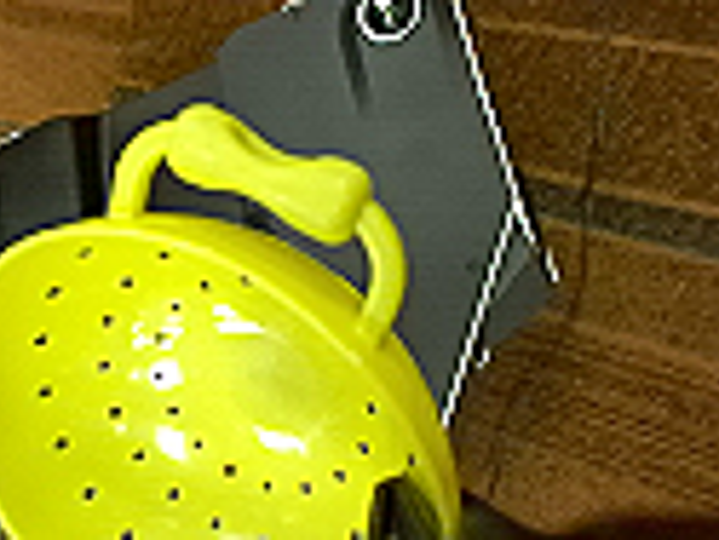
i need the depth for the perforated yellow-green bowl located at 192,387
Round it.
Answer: Roughly 6 in from the viewpoint.
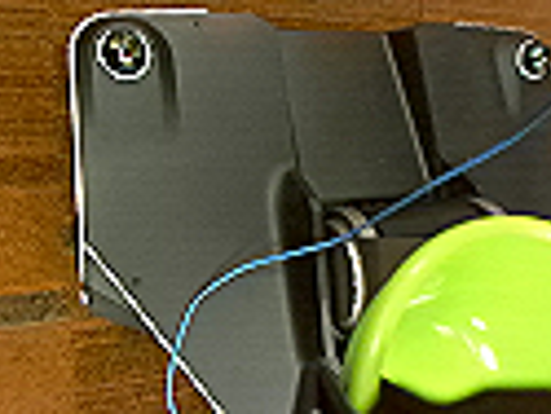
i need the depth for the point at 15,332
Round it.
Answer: Roughly 25 in from the viewpoint.
